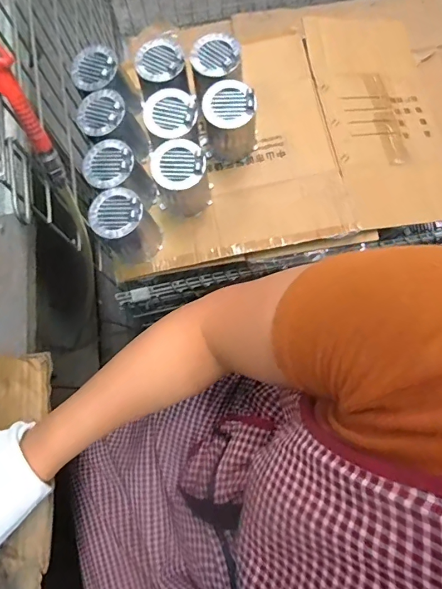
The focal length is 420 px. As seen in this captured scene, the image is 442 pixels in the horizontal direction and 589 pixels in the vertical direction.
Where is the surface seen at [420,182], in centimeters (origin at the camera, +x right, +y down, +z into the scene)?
(37.4, -21.1, 77.7)

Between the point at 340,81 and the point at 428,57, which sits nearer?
the point at 340,81

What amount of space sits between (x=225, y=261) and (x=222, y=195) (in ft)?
0.405

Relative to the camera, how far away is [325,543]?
0.771ft

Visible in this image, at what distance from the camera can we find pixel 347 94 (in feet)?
2.620

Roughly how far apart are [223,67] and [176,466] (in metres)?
0.619

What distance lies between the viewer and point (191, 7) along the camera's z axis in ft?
4.362

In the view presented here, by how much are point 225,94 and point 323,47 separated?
280 millimetres

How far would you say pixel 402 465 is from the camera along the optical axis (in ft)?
0.635

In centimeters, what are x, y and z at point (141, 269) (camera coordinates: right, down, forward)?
(-14.2, -4.4, 73.7)

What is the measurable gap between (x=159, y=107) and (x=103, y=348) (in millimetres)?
737

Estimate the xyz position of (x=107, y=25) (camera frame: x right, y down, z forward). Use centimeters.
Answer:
(-30.7, -72.5, 110.9)

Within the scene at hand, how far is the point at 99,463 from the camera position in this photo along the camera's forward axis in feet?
1.947

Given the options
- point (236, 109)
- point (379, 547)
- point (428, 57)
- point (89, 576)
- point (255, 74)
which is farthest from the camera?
point (428, 57)

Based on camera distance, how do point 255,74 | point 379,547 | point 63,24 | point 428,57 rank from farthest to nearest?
point 428,57 → point 255,74 → point 63,24 → point 379,547

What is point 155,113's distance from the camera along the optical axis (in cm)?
67.3

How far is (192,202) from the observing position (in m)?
0.746

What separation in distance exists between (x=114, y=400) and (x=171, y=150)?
42.9 cm

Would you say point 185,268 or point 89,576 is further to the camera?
point 185,268

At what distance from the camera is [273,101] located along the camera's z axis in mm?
827

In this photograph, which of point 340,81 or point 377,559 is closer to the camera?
point 377,559

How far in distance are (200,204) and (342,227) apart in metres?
0.255

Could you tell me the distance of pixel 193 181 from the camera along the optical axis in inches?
25.87
